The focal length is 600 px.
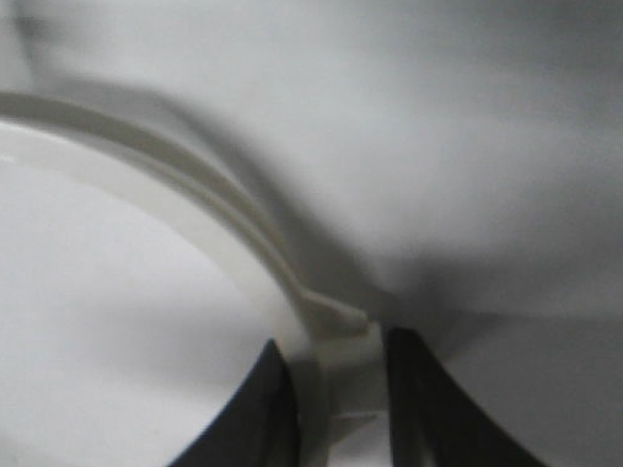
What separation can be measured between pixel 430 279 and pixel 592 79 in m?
0.045

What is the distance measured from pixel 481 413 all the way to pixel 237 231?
0.157 feet

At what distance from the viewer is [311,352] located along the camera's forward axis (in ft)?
0.340

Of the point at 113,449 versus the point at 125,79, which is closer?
the point at 125,79

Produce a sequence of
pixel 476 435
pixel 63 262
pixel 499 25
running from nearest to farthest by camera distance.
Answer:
pixel 476 435 < pixel 499 25 < pixel 63 262

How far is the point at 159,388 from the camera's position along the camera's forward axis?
5.45 inches

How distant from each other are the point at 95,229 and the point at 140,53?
0.123ft

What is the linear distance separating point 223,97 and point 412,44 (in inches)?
1.36

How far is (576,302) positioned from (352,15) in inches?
2.64

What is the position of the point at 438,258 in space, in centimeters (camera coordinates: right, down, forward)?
(2.4, 0.5, 11.4)

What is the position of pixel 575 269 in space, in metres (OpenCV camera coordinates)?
(0.049, 0.007, 0.111)

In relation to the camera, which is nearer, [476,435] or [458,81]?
[476,435]

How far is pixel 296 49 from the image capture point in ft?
0.341

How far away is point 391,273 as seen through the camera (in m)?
0.117

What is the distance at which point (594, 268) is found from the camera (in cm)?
11.0

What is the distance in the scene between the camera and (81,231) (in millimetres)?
126

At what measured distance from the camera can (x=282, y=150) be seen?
0.364 ft

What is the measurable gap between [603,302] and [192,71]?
0.087 metres

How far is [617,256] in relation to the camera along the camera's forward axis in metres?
0.109

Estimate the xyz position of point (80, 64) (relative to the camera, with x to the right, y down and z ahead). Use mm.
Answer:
(-41, -30, 110)

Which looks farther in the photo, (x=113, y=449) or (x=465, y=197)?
(x=113, y=449)

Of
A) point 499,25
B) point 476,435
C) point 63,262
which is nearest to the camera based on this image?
point 476,435

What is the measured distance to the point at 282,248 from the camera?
116 mm
